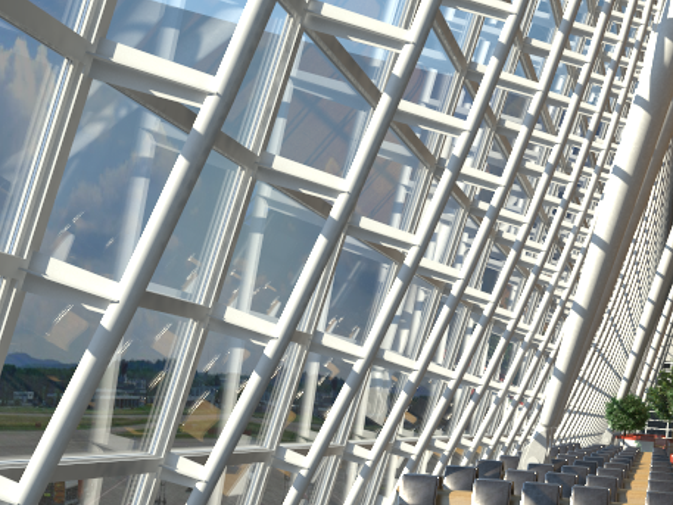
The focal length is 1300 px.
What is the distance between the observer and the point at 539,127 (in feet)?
69.8

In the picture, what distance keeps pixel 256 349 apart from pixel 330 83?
223 centimetres

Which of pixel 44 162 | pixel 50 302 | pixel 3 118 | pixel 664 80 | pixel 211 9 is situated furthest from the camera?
pixel 664 80

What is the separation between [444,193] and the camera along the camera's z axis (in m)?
11.8

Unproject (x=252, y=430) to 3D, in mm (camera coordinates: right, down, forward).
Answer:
(-731, 1550, 11372)

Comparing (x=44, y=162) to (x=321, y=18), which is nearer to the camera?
(x=44, y=162)

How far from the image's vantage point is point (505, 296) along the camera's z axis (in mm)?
23430

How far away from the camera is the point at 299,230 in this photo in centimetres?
1101

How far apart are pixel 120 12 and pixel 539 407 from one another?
24031 mm

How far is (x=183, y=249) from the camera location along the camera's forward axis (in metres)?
8.81

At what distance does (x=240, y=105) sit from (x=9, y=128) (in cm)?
277

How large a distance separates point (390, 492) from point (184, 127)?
1126 centimetres

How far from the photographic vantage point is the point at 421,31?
9.23m

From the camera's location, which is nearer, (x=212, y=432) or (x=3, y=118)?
(x=3, y=118)

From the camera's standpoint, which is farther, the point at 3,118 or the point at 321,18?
the point at 321,18

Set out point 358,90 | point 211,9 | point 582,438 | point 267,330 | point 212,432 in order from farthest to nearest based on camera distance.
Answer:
point 582,438 → point 358,90 → point 212,432 → point 267,330 → point 211,9

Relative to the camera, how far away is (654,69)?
66.9 ft

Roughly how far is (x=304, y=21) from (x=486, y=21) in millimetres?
6234

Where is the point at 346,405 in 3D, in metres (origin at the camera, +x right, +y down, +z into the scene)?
(0.09, 1.39, 11.79)

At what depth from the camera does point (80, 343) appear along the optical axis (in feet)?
25.5

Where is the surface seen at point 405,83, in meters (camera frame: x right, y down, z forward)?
(0.49, -1.16, 9.25)

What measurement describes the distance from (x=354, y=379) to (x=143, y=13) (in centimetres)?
514

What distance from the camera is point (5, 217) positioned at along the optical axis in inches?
261
